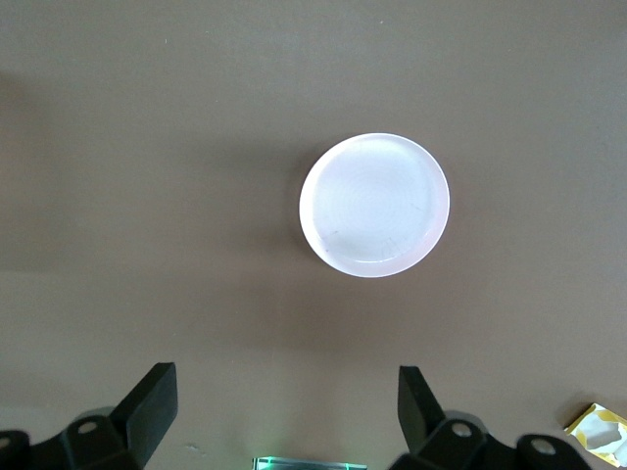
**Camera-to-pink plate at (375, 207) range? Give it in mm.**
482

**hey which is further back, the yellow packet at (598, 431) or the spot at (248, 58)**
yellow packet at (598, 431)

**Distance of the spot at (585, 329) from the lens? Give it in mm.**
546

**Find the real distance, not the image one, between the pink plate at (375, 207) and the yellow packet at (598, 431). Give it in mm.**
520

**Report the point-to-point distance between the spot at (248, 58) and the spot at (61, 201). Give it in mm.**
303

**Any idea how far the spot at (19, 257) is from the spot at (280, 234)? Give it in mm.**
362

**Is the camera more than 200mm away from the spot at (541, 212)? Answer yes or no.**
Yes.

